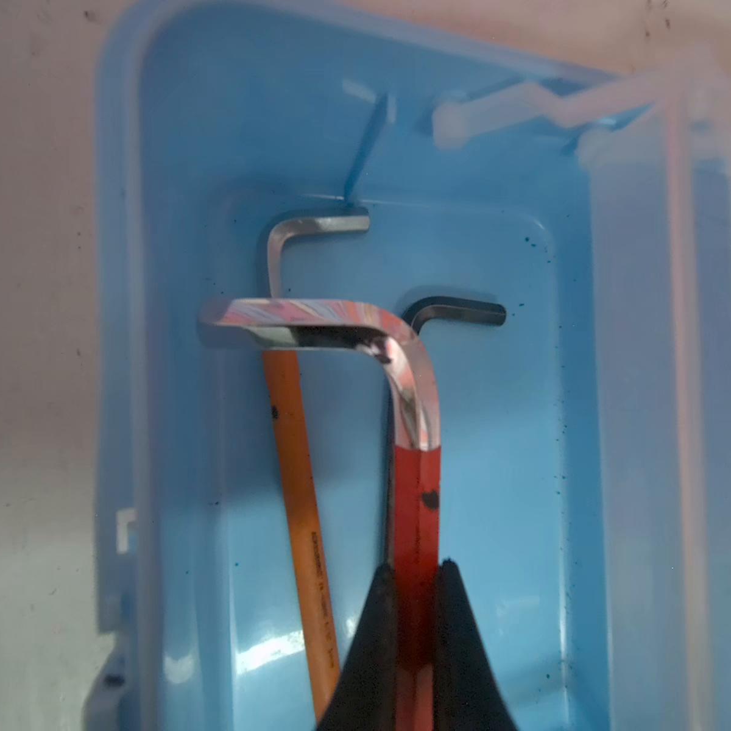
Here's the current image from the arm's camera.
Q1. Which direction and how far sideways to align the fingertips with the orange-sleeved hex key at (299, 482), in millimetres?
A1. 34 mm to the left

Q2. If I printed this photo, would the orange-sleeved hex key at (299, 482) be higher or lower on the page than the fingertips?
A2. Higher

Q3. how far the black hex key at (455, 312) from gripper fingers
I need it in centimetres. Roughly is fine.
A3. Around 10 cm

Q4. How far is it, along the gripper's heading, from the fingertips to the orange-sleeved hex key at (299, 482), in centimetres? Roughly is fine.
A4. Around 4 cm

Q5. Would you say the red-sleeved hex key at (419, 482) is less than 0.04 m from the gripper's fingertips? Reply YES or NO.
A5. YES

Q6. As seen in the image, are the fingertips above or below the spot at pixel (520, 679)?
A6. Above

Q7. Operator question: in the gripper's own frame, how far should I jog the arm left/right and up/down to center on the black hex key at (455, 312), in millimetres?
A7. 22 mm to the right, 31 mm up

